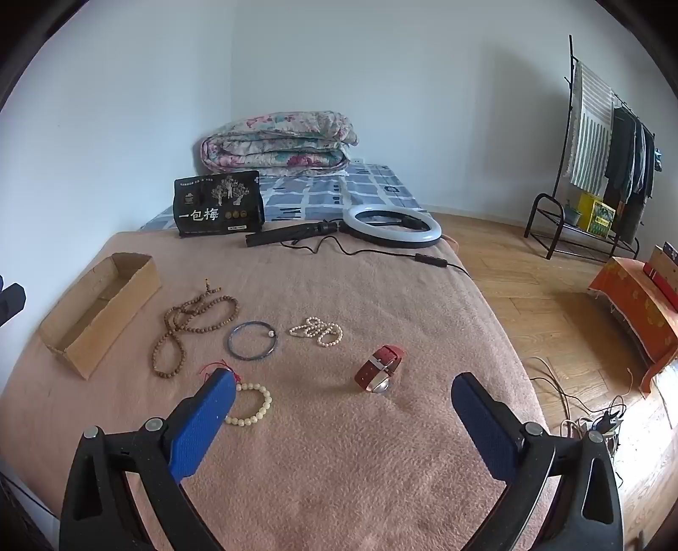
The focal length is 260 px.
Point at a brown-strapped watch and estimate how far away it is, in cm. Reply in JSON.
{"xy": [373, 377], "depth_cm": 25.3}
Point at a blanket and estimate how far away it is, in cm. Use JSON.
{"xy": [297, 142], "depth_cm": 103.4}
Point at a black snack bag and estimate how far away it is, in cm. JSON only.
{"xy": [215, 203], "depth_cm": 55.8}
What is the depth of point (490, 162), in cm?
146.0
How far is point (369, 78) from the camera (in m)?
1.177
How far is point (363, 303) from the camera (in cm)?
40.5
